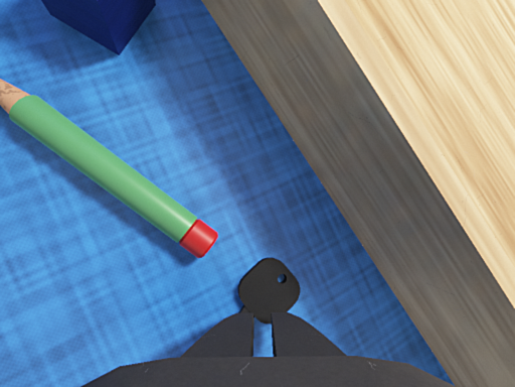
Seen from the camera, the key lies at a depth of 4.5 in.
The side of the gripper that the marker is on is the left.
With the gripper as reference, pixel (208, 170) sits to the left.
